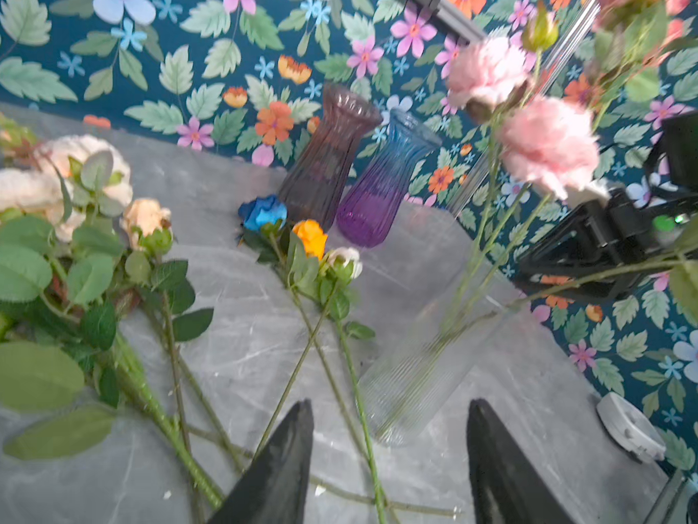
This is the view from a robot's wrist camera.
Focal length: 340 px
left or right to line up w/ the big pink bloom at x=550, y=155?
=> Right
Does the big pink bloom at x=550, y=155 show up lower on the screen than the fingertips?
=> No
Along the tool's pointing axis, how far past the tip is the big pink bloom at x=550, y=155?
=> 0.185 m
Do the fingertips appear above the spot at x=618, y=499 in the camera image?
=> Yes
